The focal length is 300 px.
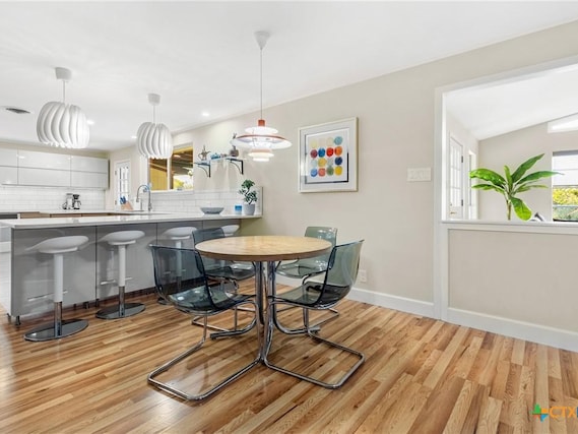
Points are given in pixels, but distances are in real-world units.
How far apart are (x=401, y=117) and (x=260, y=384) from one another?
8.64 feet

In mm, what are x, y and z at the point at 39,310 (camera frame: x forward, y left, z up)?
(2737, 2231, -835)

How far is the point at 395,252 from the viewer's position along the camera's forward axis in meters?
3.05

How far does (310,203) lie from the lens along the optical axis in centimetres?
372

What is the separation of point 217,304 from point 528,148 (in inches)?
276

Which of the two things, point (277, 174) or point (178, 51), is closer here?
point (178, 51)

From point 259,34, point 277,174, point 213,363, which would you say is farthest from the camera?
point 277,174

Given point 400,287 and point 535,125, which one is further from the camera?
point 535,125

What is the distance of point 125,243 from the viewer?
299 cm

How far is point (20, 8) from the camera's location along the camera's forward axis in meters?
2.09

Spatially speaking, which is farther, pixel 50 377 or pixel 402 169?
pixel 402 169

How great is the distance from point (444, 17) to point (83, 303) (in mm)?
4150

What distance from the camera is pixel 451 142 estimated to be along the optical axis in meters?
4.12

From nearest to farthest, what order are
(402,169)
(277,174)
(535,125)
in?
(402,169) → (277,174) → (535,125)

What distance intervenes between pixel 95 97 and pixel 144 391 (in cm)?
361

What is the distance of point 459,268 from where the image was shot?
2.70 meters

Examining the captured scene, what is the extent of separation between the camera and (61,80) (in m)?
3.31

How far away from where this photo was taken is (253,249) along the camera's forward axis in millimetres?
1984

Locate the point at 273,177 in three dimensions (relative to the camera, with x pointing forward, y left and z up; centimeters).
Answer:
(410, 20, 53)

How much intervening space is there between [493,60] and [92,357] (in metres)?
3.82

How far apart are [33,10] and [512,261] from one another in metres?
4.03

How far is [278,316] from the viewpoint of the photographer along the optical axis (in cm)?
293

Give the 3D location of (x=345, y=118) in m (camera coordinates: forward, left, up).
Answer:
(3.36, -0.63, 1.09)
